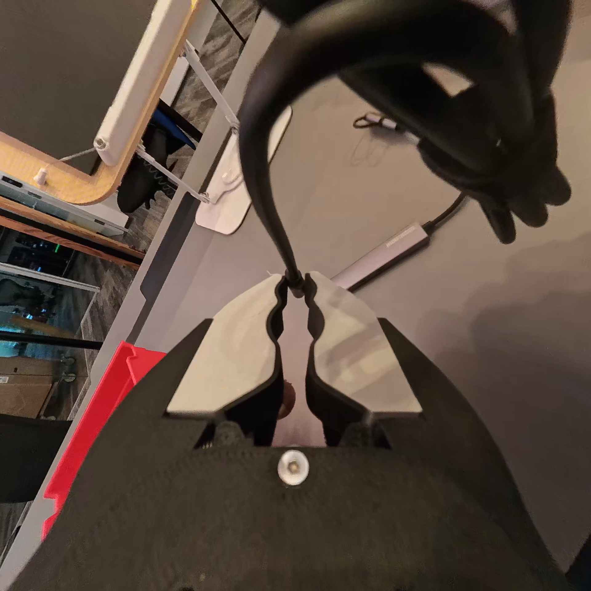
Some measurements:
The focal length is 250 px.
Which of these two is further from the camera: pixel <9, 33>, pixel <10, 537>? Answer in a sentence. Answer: Measured from the camera, the farther of pixel <9, 33> and pixel <10, 537> is pixel <10, 537>.
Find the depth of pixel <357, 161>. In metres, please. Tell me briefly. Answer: The camera is separated from pixel <357, 161> by 0.273 m.
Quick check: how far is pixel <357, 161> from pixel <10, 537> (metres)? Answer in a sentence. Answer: Measured in 3D, the distance from pixel <357, 161> to pixel <10, 537> is 5.157 m.
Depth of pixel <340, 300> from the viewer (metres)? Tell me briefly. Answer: Pixel <340, 300> is at a depth of 0.103 m.
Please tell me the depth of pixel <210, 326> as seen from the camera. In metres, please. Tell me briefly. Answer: The camera depth at pixel <210, 326> is 0.090 m.
